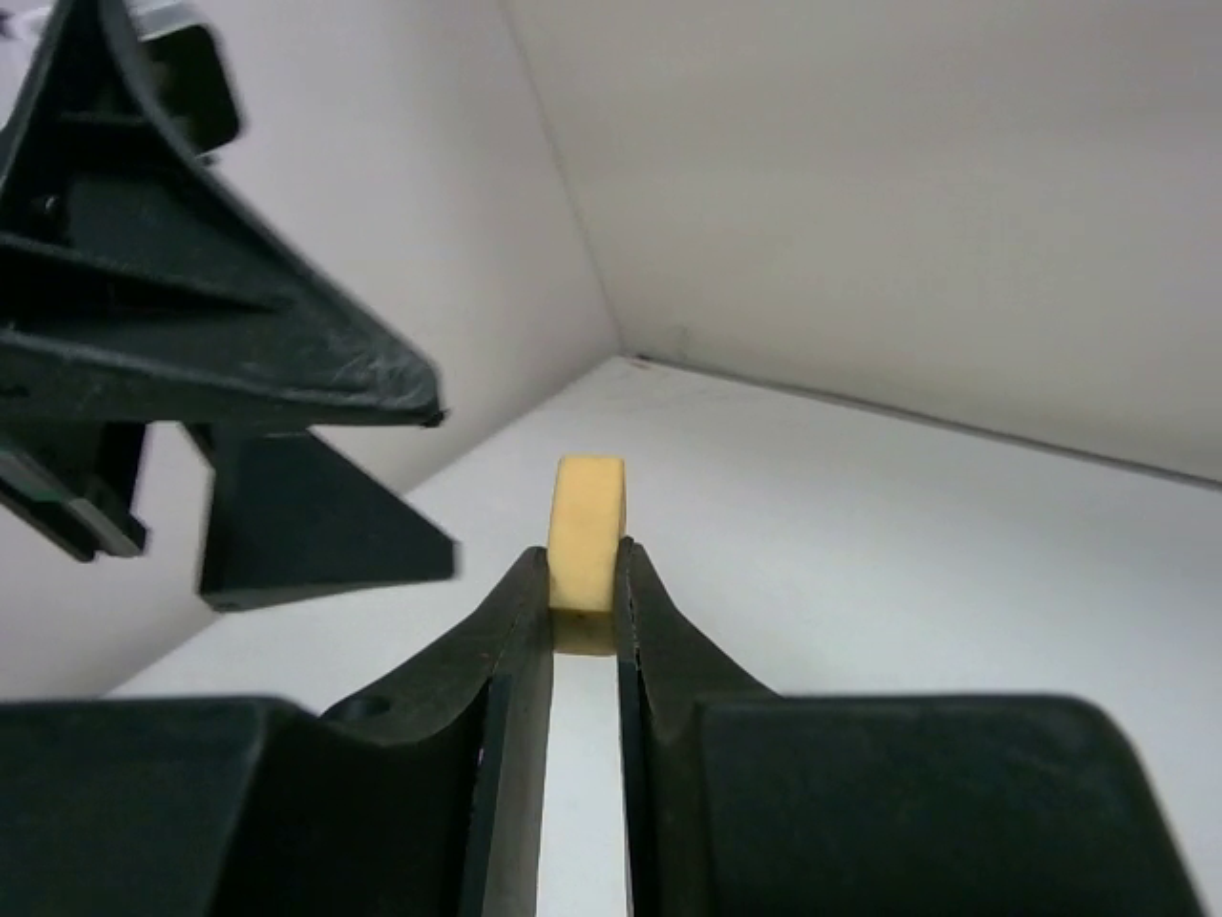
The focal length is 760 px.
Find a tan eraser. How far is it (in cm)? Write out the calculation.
Position in the image: (592, 501)
Opposite edges: (576, 654), (593, 455)
Span in the image = √((593 - 576)² + (654 - 455)²) = 200 px
Real span ≈ 3.7 cm
Distance from the camera = focal length · real span / span in the image = 760 · 3.7 / 200 = 14.1 cm
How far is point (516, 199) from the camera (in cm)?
82.4
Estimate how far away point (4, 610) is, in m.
0.61
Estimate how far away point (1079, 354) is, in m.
0.54
